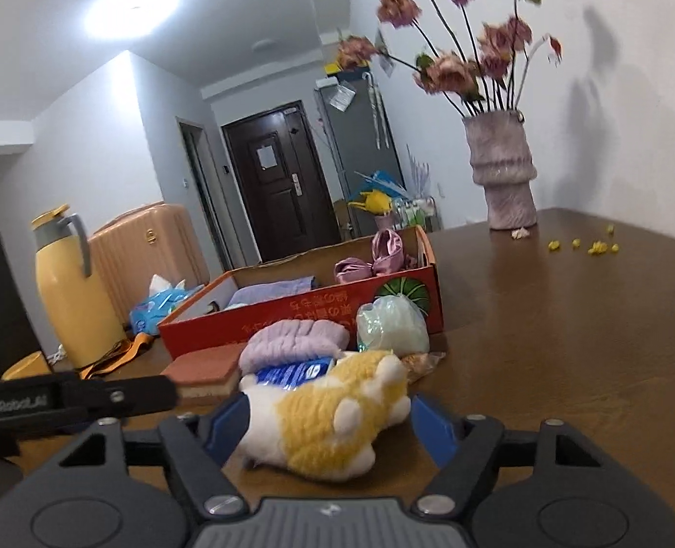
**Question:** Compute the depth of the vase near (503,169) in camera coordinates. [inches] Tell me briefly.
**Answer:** The vase near (503,169) sits 24.8 inches from the camera.

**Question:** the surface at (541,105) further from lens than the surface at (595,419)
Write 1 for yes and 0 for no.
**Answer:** 1

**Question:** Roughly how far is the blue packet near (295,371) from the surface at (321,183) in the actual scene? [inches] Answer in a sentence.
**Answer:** The direct distance between the blue packet near (295,371) and the surface at (321,183) works out to 187.7 inches.

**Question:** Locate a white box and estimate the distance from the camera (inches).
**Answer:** I can't find the white box in this picture.

